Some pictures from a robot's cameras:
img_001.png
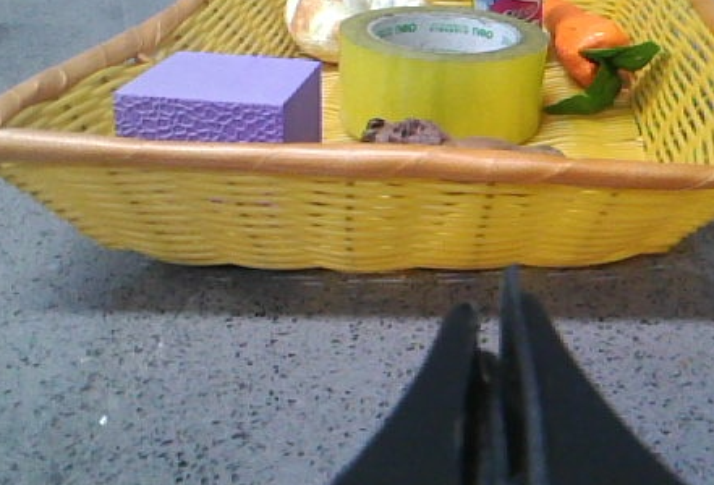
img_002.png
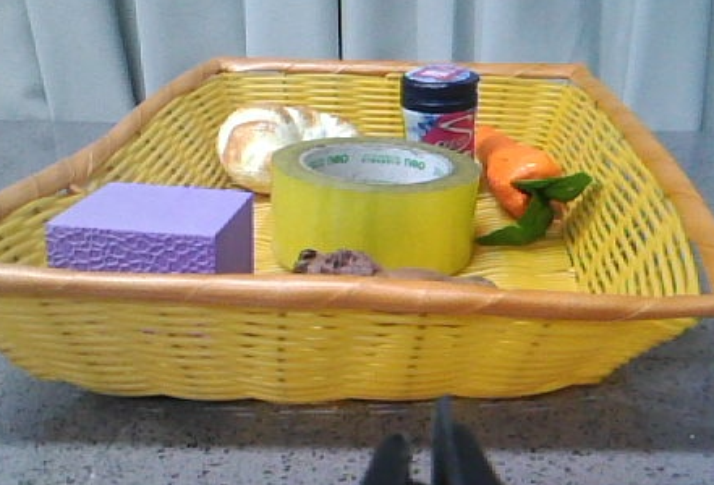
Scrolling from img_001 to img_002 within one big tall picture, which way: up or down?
up

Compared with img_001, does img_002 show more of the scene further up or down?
up

